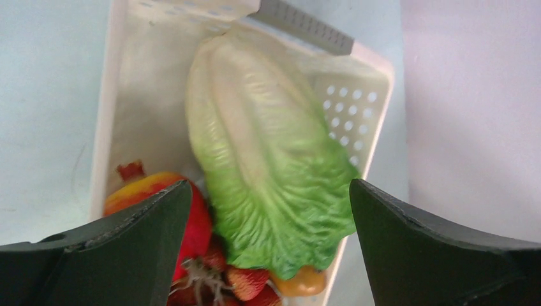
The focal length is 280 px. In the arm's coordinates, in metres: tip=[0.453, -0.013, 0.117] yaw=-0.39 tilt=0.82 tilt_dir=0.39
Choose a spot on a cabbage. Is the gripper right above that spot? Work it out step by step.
Cabbage: pixel (281, 172)
Where the gripper would land: (250, 177)
Offset right in the image ~ 0.019 m
Offset up in the image ~ 0.000 m
Image right, in the arm's axes = (cos(yaw), sin(yaw)) = (cos(-0.39), sin(-0.39)) = (0.925, -0.380)
Image up, in the arm's axes = (-sin(yaw), cos(yaw)) = (0.380, 0.925)
Move = offset right * image right + offset up * image up = 0.019 * (0.925, -0.380) + 0.000 * (0.380, 0.925) = (0.018, -0.007) m
New position = tip + move = (0.453, -0.013) + (0.018, -0.007) = (0.471, -0.020) m
Distance to move = sqrt(0.018**2 + (-0.007)**2) = 0.019 m
Lined up (within 0.02 m)? 0.019 < 0.02, so yes
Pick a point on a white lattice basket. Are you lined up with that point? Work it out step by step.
White lattice basket: pixel (168, 25)
Where the gripper would land: (250, 177)
Offset right in the image ~ -0.012 m
Offset up in the image ~ 0.090 m
Image right, in the arm's axes = (cos(yaw), sin(yaw)) = (cos(-0.39), sin(-0.39)) = (0.925, -0.380)
Image up, in the arm's axes = (-sin(yaw), cos(yaw)) = (0.380, 0.925)
Move = offset right * image right + offset up * image up = -0.012 * (0.925, -0.380) + 0.090 * (0.380, 0.925) = (0.023, 0.088) m
New position = tip + move = (0.453, -0.013) + (0.023, 0.088) = (0.476, 0.075) m
Distance to move = sqrt(0.023**2 + 0.088**2) = 0.091 m
Lined up (within 0.02 m)? 0.091 >= 0.02, so no
